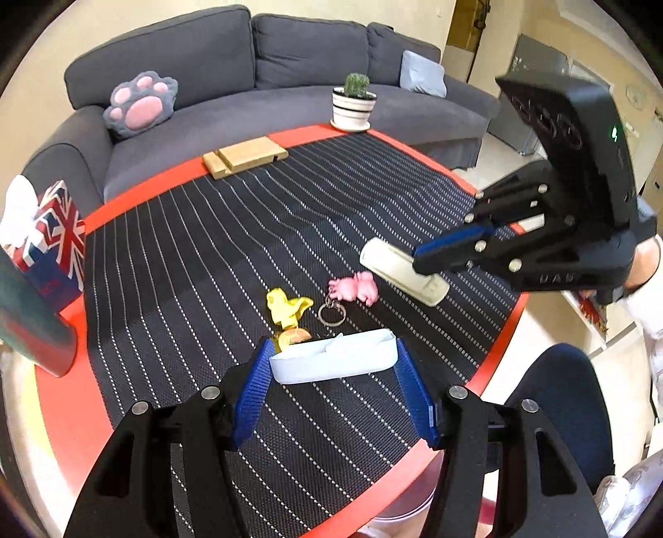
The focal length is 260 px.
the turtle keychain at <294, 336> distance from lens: 19 centimetres
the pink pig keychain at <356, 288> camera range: 23 centimetres
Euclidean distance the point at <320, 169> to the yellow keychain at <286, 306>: 26 centimetres
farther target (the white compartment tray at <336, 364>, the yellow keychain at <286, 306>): the yellow keychain
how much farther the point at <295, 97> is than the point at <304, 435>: 60 centimetres
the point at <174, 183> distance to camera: 32 centimetres
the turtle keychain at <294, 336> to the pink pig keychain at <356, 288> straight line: 7 centimetres
